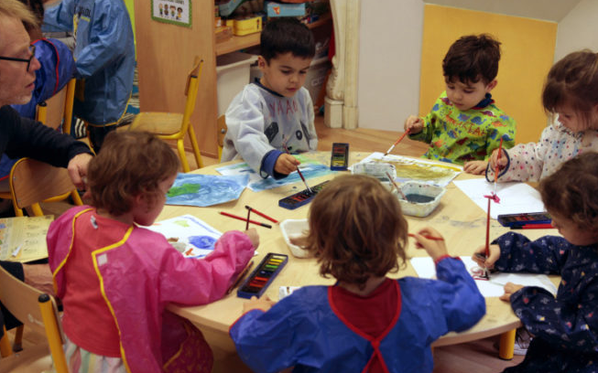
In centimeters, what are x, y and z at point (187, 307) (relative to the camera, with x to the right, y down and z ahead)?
(-24, 26, 152)

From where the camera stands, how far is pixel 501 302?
155 centimetres

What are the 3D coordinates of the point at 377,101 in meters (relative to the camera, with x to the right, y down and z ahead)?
(0.52, -0.56, 4.57)

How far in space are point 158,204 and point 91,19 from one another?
7.36 ft

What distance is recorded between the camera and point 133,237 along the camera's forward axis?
4.87 ft

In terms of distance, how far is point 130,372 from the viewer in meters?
1.51

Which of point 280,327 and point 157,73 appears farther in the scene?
point 157,73

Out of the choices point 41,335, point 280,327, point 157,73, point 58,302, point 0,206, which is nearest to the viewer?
point 280,327

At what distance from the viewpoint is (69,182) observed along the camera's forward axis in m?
2.22

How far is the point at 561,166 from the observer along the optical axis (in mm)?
1487

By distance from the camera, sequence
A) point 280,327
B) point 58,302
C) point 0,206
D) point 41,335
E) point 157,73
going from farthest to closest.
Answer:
point 157,73
point 0,206
point 41,335
point 58,302
point 280,327

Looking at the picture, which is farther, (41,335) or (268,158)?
(41,335)

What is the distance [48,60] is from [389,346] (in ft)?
6.97

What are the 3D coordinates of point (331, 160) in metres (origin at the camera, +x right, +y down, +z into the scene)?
(0.11, -0.09, 2.37)

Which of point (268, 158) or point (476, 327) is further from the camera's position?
point (268, 158)

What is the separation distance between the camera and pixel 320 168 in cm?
231

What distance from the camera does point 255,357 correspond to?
1.38 metres

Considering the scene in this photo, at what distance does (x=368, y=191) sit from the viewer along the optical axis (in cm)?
128

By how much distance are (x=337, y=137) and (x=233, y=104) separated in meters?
2.10

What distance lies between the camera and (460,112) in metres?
2.66

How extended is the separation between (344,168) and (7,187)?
132cm

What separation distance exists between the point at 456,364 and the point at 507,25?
7.44 ft

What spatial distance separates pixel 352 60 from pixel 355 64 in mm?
35
